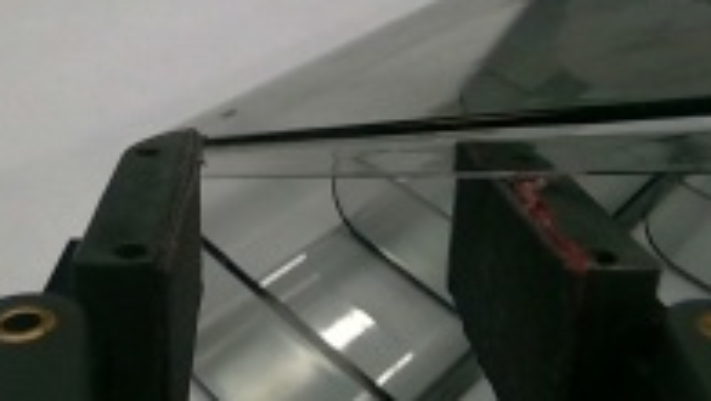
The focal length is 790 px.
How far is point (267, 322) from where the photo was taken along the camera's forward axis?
184 millimetres

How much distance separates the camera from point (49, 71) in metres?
0.240

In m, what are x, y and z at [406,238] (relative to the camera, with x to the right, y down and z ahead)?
(0.013, 0.010, 0.212)

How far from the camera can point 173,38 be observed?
26.6 cm

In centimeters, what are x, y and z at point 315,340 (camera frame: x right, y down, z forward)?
(-1.0, 3.2, 18.3)

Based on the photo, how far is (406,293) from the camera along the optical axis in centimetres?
19.9

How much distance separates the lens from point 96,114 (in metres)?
0.229

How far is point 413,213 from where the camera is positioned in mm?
219

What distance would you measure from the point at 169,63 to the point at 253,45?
0.106 ft

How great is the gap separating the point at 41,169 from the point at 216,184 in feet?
0.159

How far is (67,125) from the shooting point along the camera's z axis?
223 millimetres

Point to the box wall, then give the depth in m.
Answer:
(300, 355), 0.179 m

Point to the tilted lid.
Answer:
(610, 60)

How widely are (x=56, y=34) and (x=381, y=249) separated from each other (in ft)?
0.449

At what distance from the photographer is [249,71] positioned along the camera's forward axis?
0.850ft
